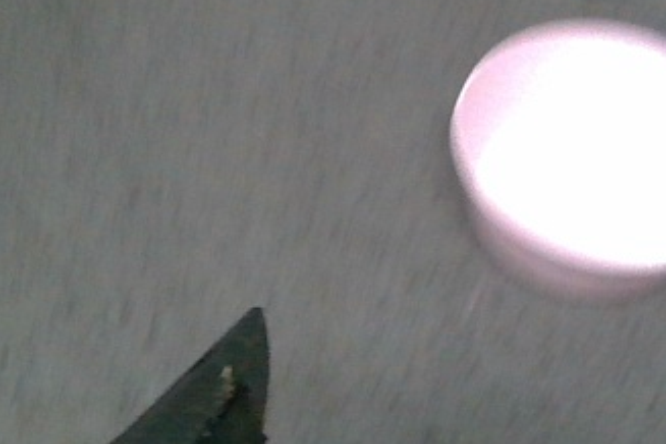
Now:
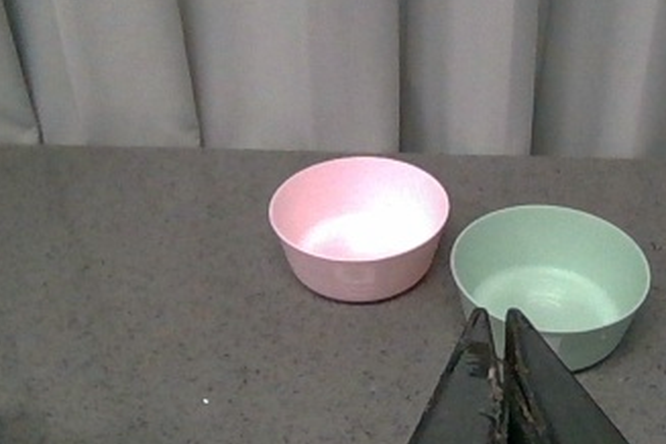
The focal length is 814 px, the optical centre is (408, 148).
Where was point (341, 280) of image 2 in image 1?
[588, 286]
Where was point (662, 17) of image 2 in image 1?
out of view
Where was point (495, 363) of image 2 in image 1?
on the gripper
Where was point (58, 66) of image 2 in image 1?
out of view
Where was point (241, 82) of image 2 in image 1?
out of view
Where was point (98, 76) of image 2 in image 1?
out of view
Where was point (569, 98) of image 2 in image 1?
out of view
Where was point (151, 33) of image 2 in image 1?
out of view
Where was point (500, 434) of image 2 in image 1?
on the gripper
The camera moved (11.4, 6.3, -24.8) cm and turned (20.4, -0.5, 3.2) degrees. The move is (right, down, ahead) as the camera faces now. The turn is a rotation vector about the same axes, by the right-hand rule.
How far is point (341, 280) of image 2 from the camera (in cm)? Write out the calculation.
Match in image 1: (588, 286)
Lens distortion: small
Without the rotation = (588, 286) rotated by (-20.4, 0.5, -3.2) degrees = (638, 606)
Shift in y = 606 - 280 = 326 px
Pixels from centre = 606 - 148 = 458 px
Depth = (focal length × move down - pixels from centre × move ahead) / shift = (814 × 6.3 - 458 × (-24.8)) / 326 = (5128.2 - (-11358.4)) / 326 = 16486.6 / 326 = 50.6 cm
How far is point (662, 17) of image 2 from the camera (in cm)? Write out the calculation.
Match in image 1: out of view, so can't triangulate
Depth ≈ 63.7 cm
